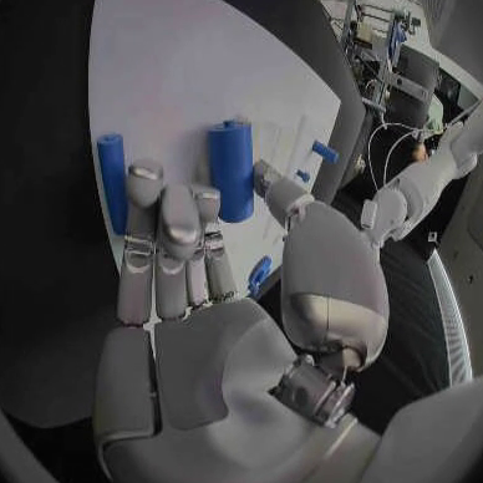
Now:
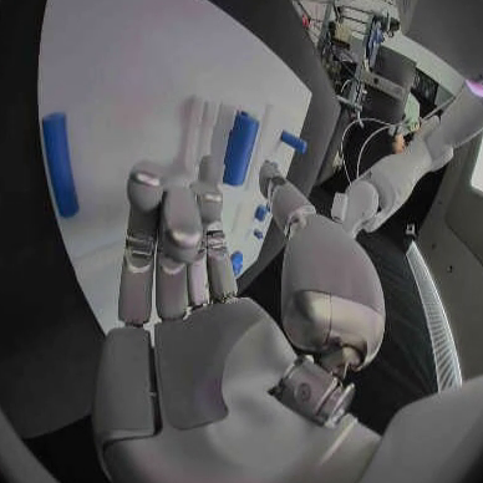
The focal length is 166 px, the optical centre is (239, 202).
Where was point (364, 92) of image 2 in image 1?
[387, 93]
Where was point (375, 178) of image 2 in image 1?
[403, 185]
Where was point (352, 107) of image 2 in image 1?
[376, 109]
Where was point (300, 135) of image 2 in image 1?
[329, 143]
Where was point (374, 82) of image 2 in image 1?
[397, 83]
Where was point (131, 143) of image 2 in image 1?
[177, 159]
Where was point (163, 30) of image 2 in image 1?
[209, 46]
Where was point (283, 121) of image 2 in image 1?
[314, 131]
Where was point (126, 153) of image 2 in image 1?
[172, 169]
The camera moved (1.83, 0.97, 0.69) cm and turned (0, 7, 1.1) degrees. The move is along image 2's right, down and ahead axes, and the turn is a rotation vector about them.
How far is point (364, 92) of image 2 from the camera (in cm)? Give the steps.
Match in image 1: (387, 93)
Lens distortion: too large to triangulate
Estimated depth: about 94.1 cm
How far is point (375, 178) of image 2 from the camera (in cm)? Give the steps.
Match in image 1: (403, 185)
Lens distortion: too large to triangulate
Estimated depth: about 34.6 cm
